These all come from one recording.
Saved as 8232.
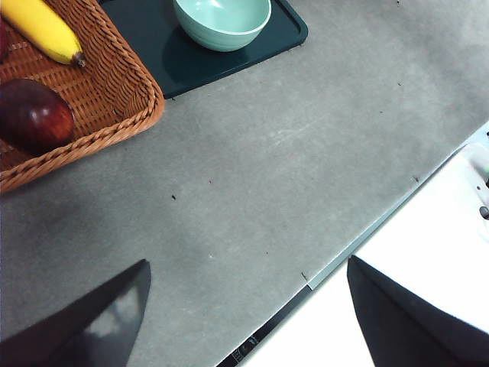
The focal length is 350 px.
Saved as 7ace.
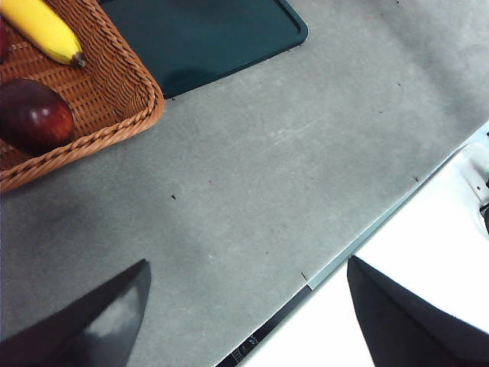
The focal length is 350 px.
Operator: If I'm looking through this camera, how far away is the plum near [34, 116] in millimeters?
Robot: Roughly 280 millimetres
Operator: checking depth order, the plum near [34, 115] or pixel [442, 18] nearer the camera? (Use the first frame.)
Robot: The plum near [34, 115]
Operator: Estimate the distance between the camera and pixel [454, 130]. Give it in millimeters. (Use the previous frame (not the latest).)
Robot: Roughly 532 millimetres
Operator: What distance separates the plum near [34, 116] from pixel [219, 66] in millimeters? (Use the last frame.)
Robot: Roughly 228 millimetres
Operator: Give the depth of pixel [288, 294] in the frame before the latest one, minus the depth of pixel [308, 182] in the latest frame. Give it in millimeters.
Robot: -63 millimetres
